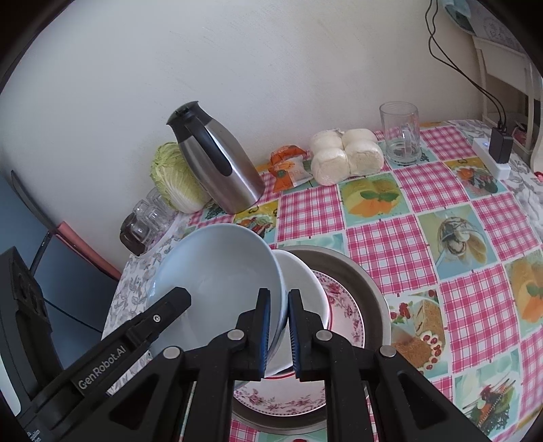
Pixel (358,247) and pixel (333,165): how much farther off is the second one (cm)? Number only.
6.1
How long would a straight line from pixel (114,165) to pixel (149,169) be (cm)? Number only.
17.9
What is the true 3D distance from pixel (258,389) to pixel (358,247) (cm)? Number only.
24.5
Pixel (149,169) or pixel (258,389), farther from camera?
pixel (149,169)
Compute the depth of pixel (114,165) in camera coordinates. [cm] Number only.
60.9
